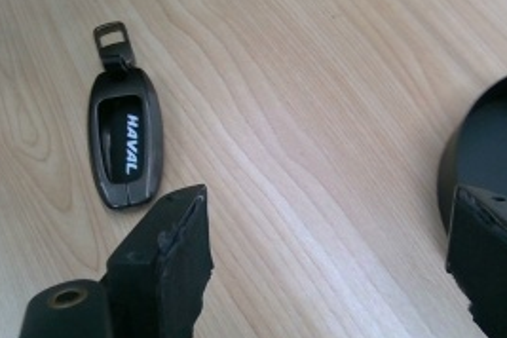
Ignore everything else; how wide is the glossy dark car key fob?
Approximately 3.9 centimetres.

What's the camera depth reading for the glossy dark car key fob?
23.8 centimetres, roughly.

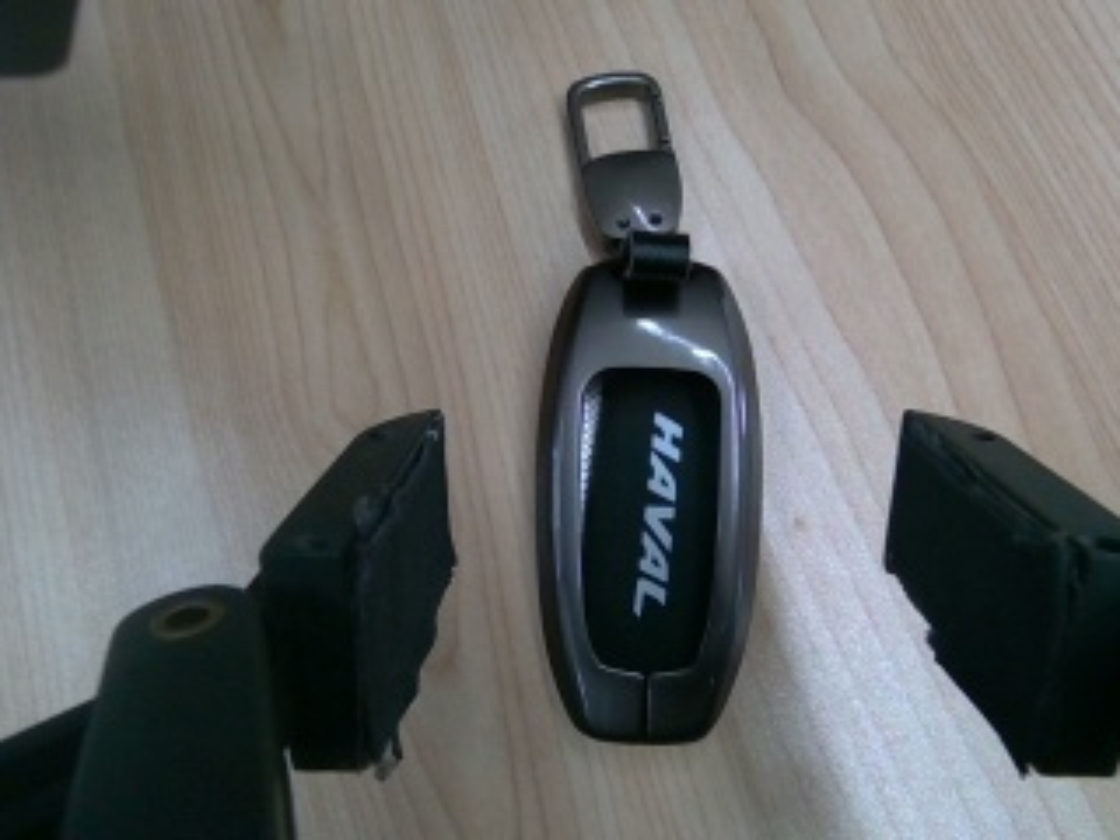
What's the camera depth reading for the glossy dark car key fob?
14.4 centimetres, roughly.

